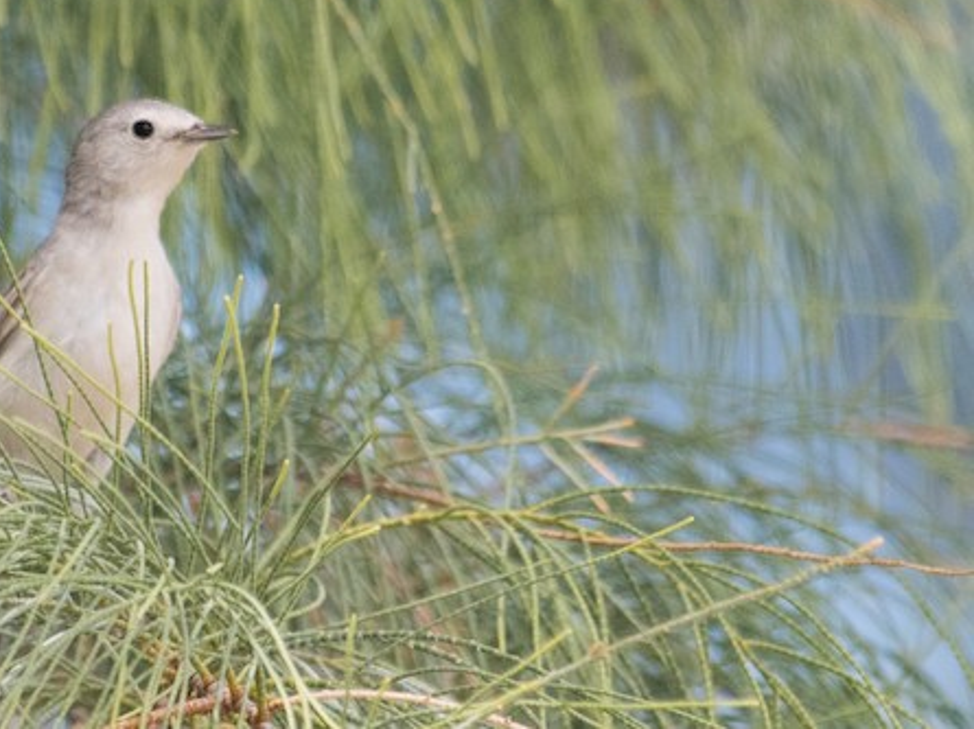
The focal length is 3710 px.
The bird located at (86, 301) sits 30.0 inches from the camera.
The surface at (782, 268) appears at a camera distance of 34.8 inches.
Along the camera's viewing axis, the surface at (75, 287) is 30.2 inches out.
